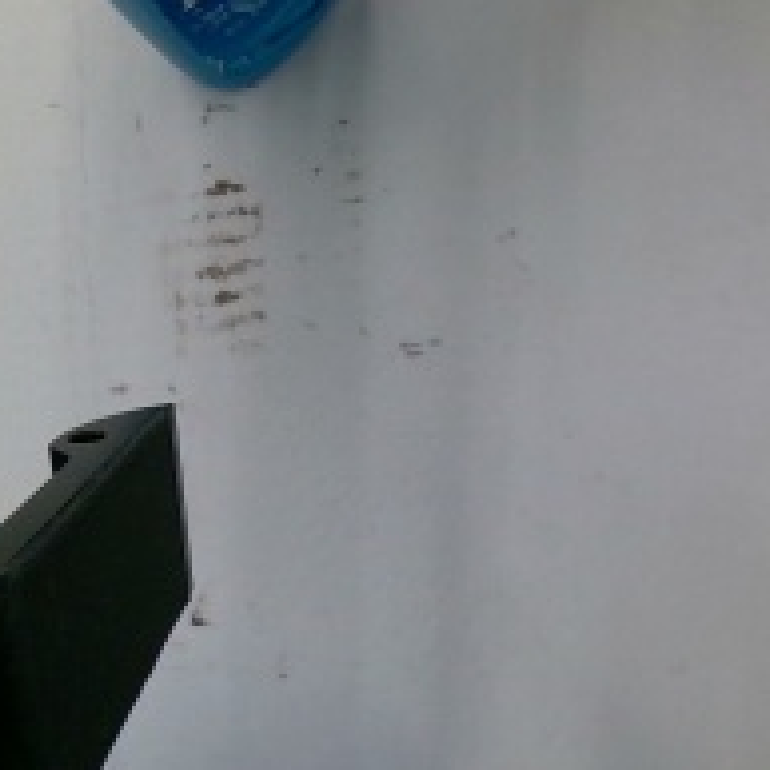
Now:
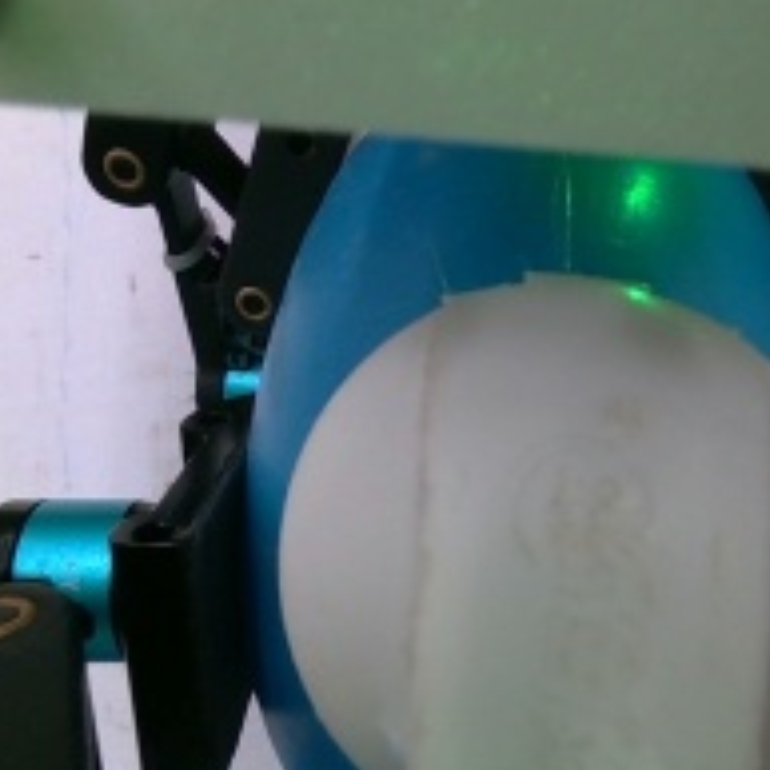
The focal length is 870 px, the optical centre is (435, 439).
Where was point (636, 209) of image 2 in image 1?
out of view
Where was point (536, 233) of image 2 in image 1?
out of view
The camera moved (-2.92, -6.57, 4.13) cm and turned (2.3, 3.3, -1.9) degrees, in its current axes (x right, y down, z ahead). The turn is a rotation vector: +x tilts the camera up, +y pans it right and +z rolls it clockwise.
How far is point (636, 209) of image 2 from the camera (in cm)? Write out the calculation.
Same point in image 1: out of view, so can't triangulate
Depth ≈ 7.8 cm
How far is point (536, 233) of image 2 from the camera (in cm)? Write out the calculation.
Same point in image 1: out of view, so can't triangulate
Depth ≈ 7.7 cm
